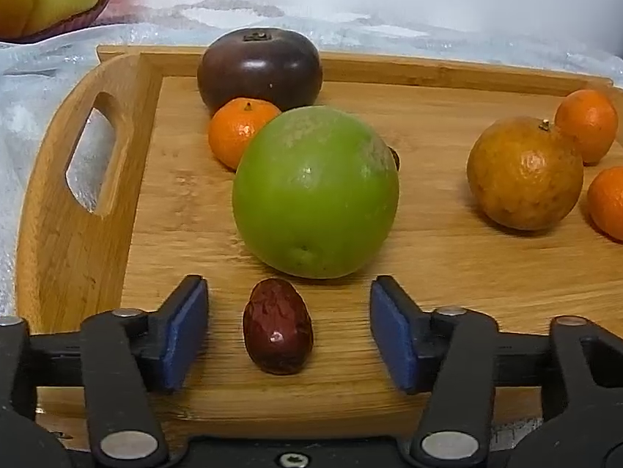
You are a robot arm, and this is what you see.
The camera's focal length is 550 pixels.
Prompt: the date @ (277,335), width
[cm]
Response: 2.1cm

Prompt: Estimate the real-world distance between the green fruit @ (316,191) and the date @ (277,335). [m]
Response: 0.046m

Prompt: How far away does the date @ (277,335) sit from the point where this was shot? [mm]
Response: 151mm

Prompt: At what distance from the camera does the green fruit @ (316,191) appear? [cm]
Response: 16.9cm

